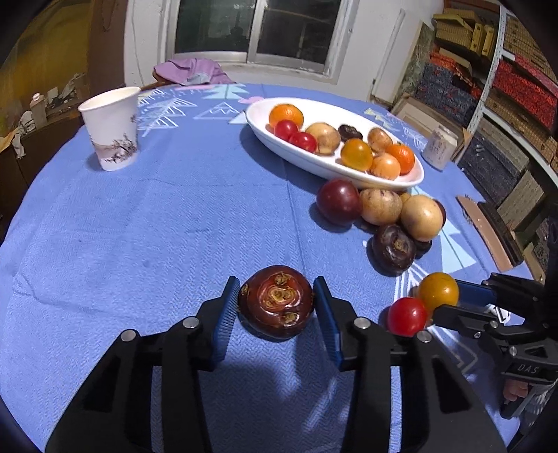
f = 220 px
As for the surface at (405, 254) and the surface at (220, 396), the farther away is the surface at (405, 254).
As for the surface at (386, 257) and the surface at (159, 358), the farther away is the surface at (386, 257).
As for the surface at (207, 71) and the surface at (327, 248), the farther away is the surface at (207, 71).
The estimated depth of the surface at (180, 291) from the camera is 4.7 inches.
